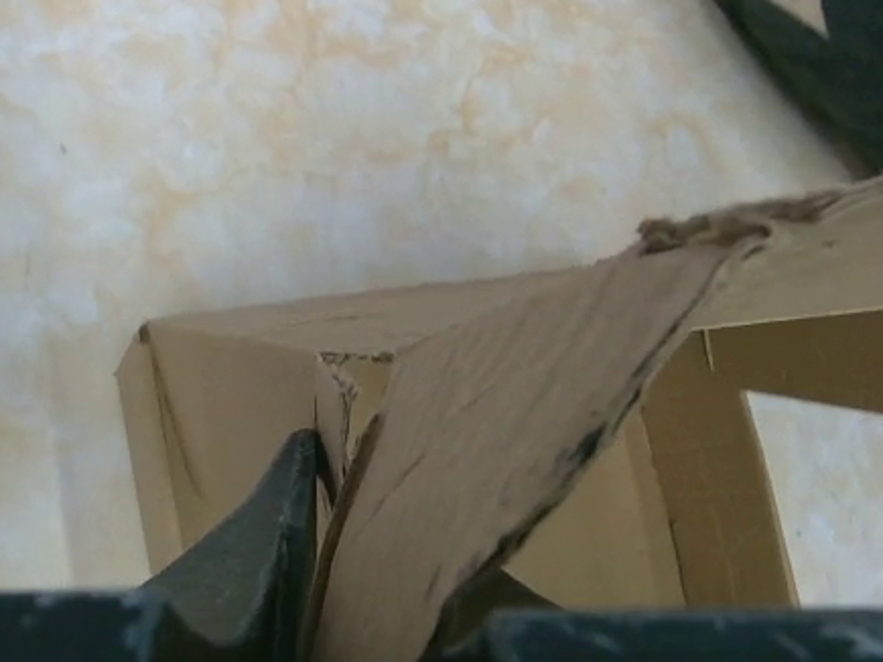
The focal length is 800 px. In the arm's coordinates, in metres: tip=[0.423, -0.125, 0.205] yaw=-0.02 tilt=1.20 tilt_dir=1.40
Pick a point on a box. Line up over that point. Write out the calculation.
Box: pixel (648, 474)
Where the gripper would land: (346, 456)
Offset right in the image ≈ 0.206 m
Offset up in the image ≈ 0.030 m, ignoring height (the point only appears below the landing spot because of the viewpoint)
Image right, in the arm's axes = (cos(yaw), sin(yaw)) = (cos(-0.02), sin(-0.02)) = (1.000, -0.020)
Image up, in the arm's axes = (-sin(yaw), cos(yaw)) = (0.020, 1.000)
Move = offset right * image right + offset up * image up = 0.206 * (1.000, -0.020) + 0.030 * (0.020, 1.000) = (0.207, 0.026) m
Target = tip + move = (0.423, -0.125) + (0.207, 0.026) = (0.630, -0.099) m
Distance to move = sqrt(0.207^2 + 0.026^2) = 0.209 m
Lined up before moving (within 0.02 m)? 0.209 >= 0.02, so no
